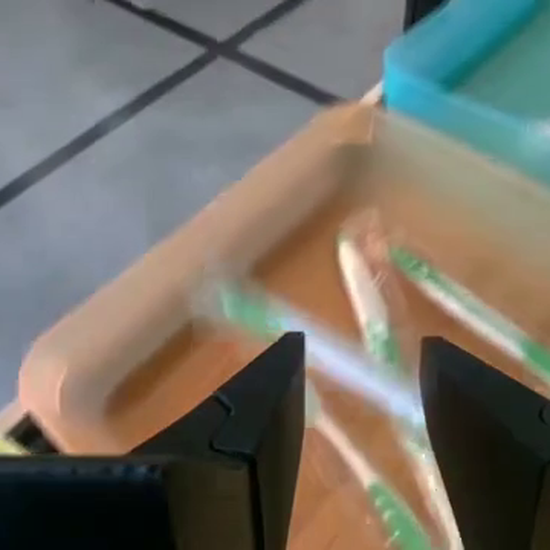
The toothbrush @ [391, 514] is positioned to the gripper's right.
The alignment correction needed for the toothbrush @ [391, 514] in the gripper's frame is 1.7 centimetres right and 9.0 centimetres down.
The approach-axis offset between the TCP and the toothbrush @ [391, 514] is 4.6 centimetres.
